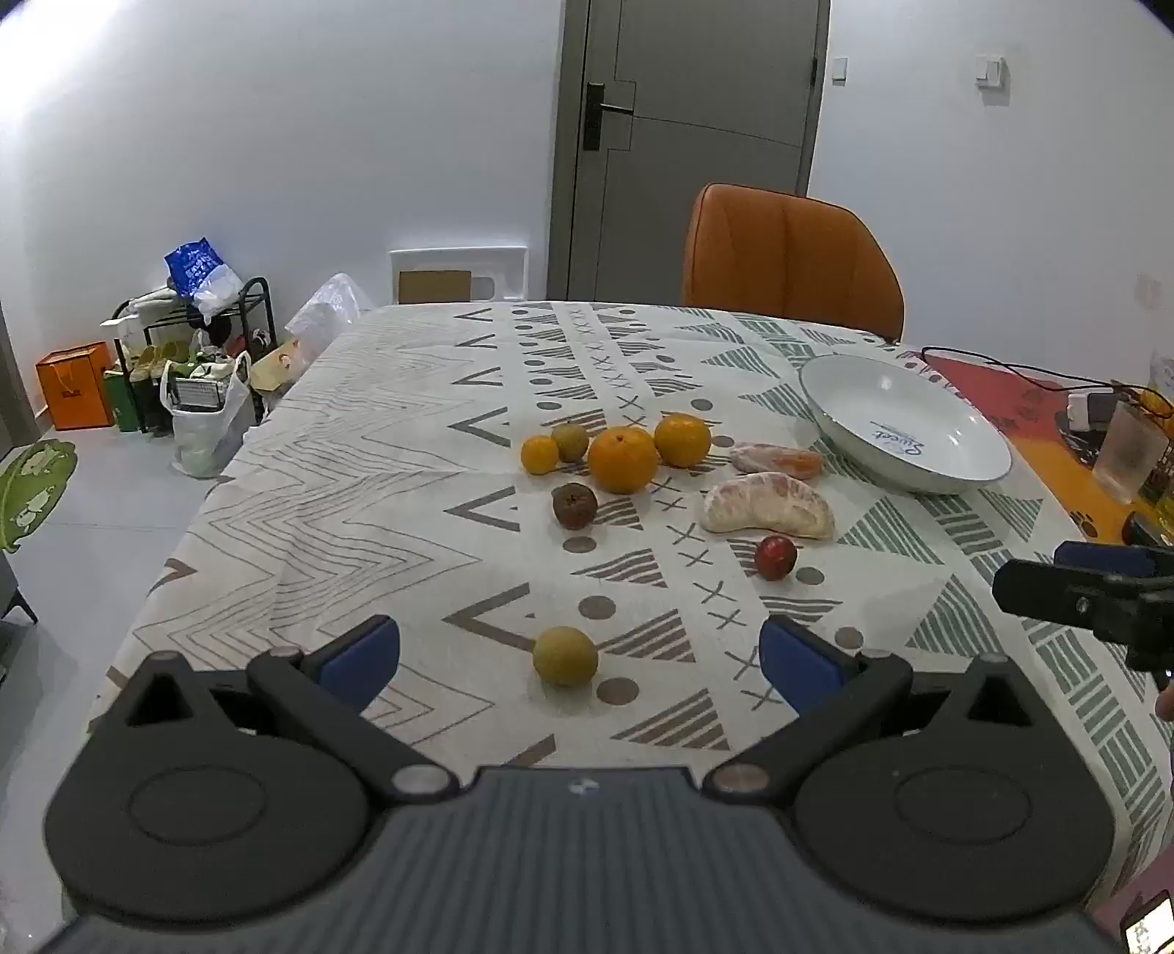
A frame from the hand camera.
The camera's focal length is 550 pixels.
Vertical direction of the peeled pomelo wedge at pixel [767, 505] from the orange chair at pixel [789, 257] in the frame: down
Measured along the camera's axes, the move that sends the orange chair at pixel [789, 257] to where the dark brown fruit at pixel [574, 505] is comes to 38.3cm to the left, 43.3cm down and 58.2cm back.
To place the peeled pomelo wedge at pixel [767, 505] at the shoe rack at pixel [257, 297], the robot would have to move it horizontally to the left in the image.
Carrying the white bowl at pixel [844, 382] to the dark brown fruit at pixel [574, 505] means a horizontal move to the left in the frame.
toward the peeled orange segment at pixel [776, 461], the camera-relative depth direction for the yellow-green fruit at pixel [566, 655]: farther
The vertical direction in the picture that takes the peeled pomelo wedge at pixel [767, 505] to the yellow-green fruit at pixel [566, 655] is down.
